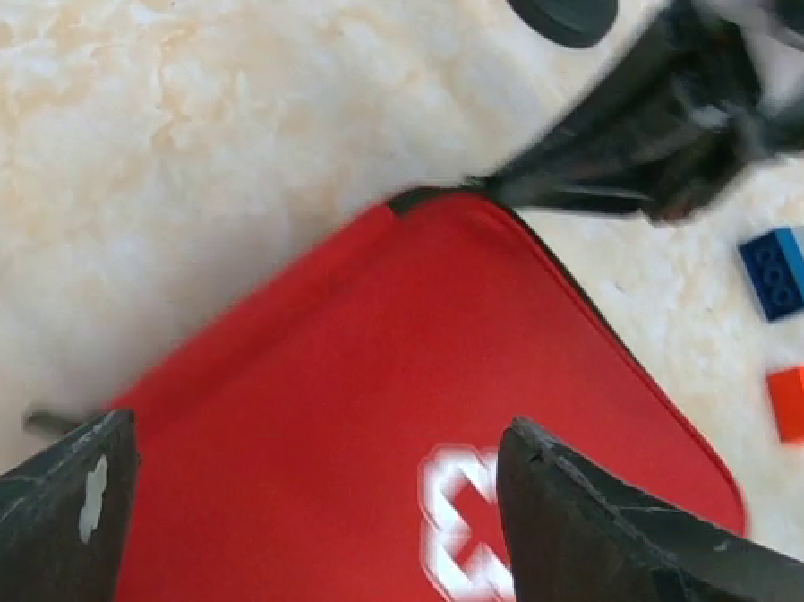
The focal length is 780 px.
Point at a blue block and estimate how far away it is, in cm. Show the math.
Position in the image: (779, 255)
Opposite edges: (769, 231), (802, 311)
Span in pixels = √((802 - 769)² + (311 - 231)²) = 87 px
Real span ≈ 6.2 cm
Distance from the camera = focal length × real span / span in pixels = 780 × 6.2 / 87 = 55.6 cm
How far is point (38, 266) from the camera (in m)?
0.360
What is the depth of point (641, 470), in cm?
33.4
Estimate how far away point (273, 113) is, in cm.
44.5
